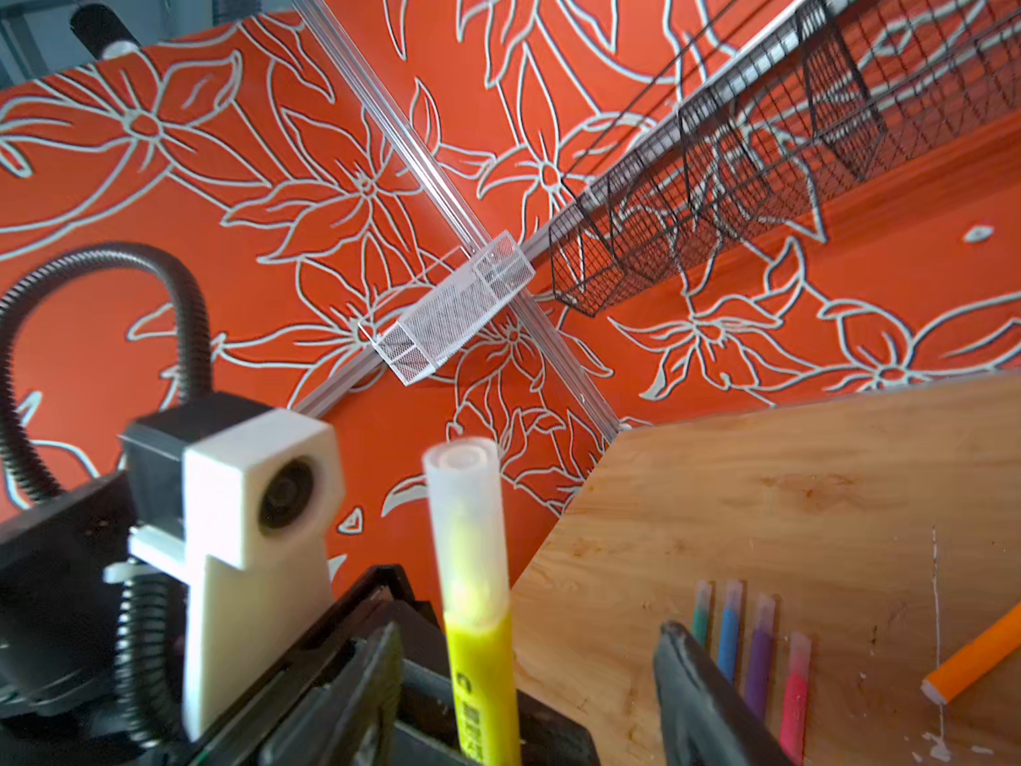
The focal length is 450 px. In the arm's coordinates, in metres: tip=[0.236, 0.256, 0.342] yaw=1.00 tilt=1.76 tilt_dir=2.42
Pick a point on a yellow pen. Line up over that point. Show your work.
Yellow pen: at (482, 683)
Where the gripper would land: (524, 647)
Gap right in the picture ≈ -0.015 m
Gap up in the picture ≈ 0.006 m, ignoring height (the point only appears below the landing spot because of the viewpoint)
Picture right, in the arm's axes = (cos(yaw), sin(yaw)) = (cos(1.00), sin(1.00)) = (0.540, 0.841)
Picture up, in the arm's axes = (-sin(yaw), cos(yaw)) = (-0.841, 0.540)
Move = gap right × picture right + gap up × picture up = -0.015 × (0.540, 0.841) + 0.006 × (-0.841, 0.540) = (-0.013, -0.009) m
Target = tip + move = (0.236, 0.256) + (-0.013, -0.009) = (0.223, 0.247) m
Distance to move = √((-0.013)² + (-0.009)²) = 0.016 m
Lined up to begin with (within 0.02 m)? 0.016 < 0.02, so yes
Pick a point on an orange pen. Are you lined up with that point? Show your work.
Orange pen: at (997, 642)
Where the gripper would land: (524, 647)
Gap right in the picture ≈ 0.153 m
Gap up in the picture ≈ 0.171 m
Picture right, in the arm's axes = (cos(yaw), sin(yaw)) = (cos(1.00), sin(1.00)) = (0.540, 0.841)
Picture up, in the arm's axes = (-sin(yaw), cos(yaw)) = (-0.841, 0.540)
Move = gap right × picture right + gap up × picture up = 0.153 × (0.540, 0.841) + 0.171 × (-0.841, 0.540) = (-0.061, 0.221) m
Target = tip + move = (0.236, 0.256) + (-0.061, 0.221) = (0.175, 0.477) m
Distance to move = √((-0.061)² + 0.221²) = 0.229 m
Lined up (within 0.02 m)? 0.229 ≥ 0.02, so no
